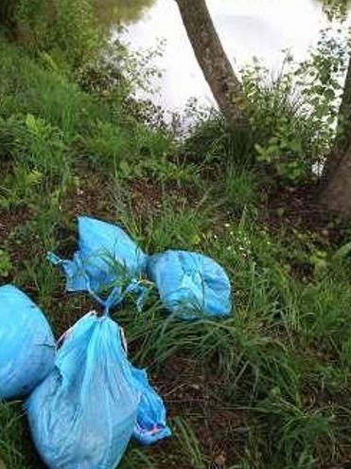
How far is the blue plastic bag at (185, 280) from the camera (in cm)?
246.7
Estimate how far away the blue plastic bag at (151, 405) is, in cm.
199.5
